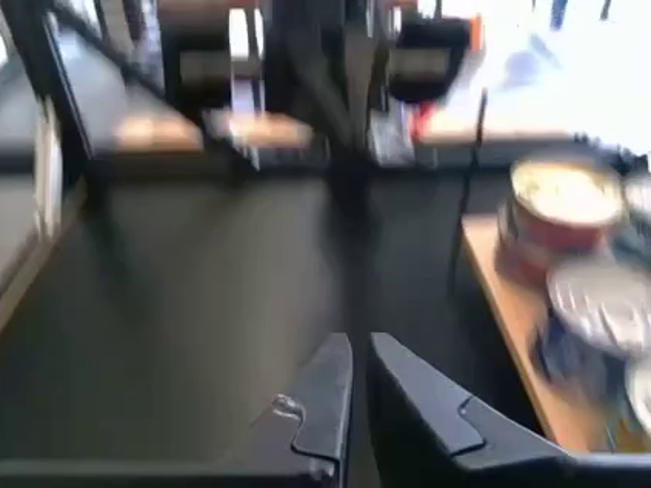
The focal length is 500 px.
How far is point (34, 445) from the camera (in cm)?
38.1
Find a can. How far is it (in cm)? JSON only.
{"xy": [617, 316], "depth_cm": 32.7}
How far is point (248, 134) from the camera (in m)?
0.748
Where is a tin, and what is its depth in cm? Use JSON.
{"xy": [565, 205], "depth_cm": 38.4}
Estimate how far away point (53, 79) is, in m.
0.585
